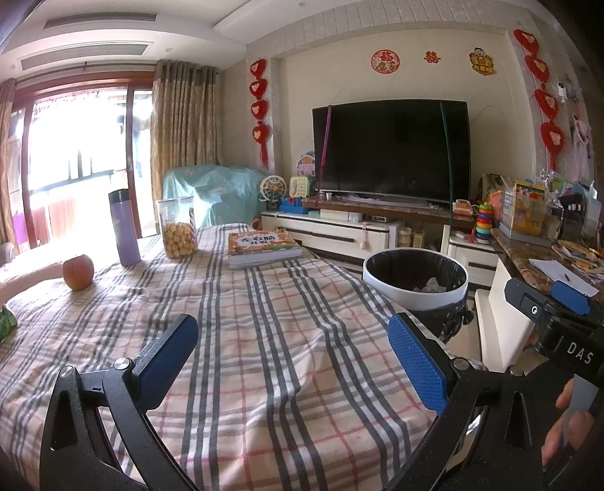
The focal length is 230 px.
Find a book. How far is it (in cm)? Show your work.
Pixel: (255, 247)
Edge pixels: (228, 252), (297, 243)
Span in the image = √((297 - 228)² + (252 - 243)²) = 70 px
True span ≈ 15.6 cm
Depth = focal length × true span / span in the image = 230 × 15.6 / 70 = 51.3 cm
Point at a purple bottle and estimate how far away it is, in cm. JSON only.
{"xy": [120, 205], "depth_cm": 46.4}
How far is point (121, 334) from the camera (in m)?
0.250
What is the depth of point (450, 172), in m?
1.112
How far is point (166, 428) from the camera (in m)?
0.136
